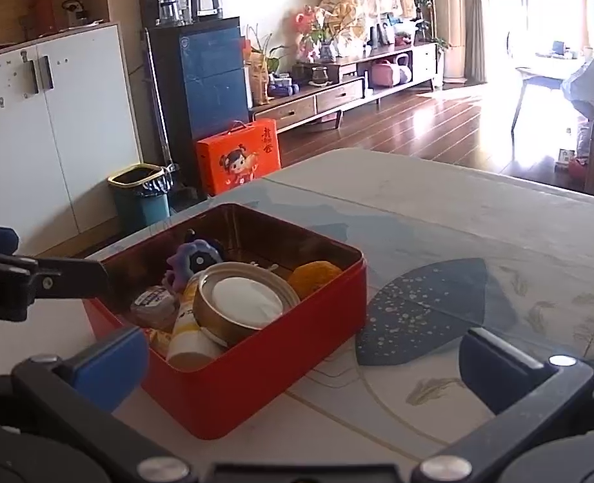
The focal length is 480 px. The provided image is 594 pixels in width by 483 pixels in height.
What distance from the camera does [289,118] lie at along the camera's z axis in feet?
9.578

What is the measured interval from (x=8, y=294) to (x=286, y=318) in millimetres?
191

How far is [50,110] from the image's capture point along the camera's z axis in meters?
1.792

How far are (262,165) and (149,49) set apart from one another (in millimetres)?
881

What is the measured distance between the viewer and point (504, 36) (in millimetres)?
4339

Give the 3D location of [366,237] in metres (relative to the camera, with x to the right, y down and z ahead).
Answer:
(0.077, -0.005, 0.534)

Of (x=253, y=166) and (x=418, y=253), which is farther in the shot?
(x=253, y=166)

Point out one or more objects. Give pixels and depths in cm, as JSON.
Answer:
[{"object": "bin", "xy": [142, 194], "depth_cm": 201.6}, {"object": "red box", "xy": [252, 391], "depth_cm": 31.5}]

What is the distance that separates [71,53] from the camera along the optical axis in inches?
70.04

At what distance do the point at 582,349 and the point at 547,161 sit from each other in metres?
2.697

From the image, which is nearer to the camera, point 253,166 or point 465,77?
point 253,166

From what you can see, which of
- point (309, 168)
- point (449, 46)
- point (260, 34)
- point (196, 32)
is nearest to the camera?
point (309, 168)

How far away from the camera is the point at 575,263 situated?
1.443 ft

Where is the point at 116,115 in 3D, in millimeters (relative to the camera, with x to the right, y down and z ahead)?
(-826, -567, 2037)

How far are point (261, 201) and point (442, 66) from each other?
427.0 cm

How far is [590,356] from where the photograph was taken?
328mm

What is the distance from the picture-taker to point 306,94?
2992 mm

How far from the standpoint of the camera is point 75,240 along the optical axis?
6.718 ft
